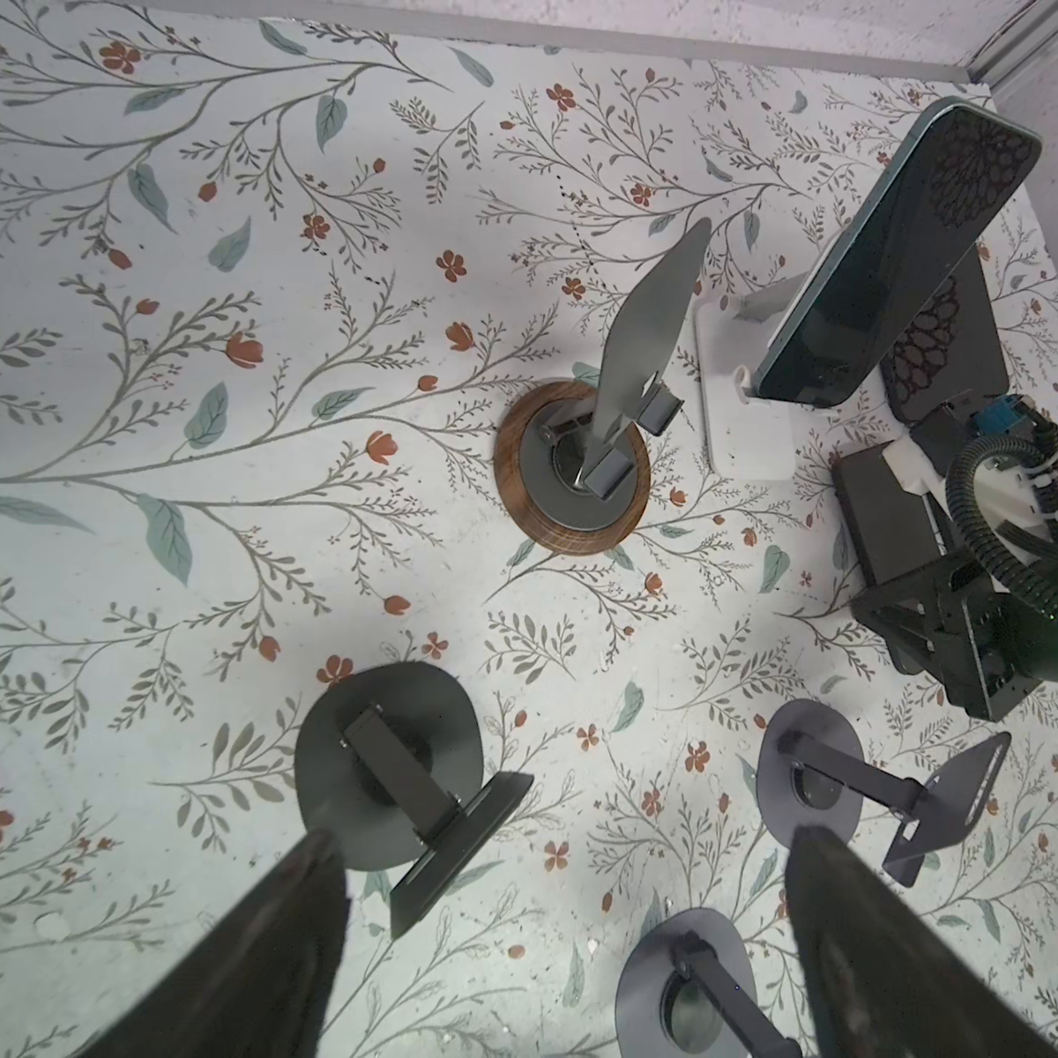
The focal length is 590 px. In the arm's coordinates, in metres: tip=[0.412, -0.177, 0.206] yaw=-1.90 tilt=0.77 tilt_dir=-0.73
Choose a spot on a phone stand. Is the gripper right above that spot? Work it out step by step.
Phone stand: at (387, 762)
Where the gripper would land: (415, 737)
Gap right in the picture ≈ -0.014 m
Gap up in the picture ≈ -0.006 m
Picture right, in the arm's axes = (cos(yaw), sin(yaw)) = (cos(-1.90), sin(-1.90)) = (-0.323, -0.946)
Picture up, in the arm's axes = (-sin(yaw), cos(yaw)) = (0.946, -0.323)
Move = gap right × picture right + gap up × picture up = -0.014 × (-0.323, -0.946) + (-0.006) × (0.946, -0.323) = (-0.001, 0.015) m
Goal = tip + move = (0.412, -0.177) + (-0.001, 0.015) = (0.411, -0.162) m
Distance to move = √((-0.001)² + 0.015²) = 0.015 m
Lined up (within 0.02 m)? 0.015 < 0.02, so yes
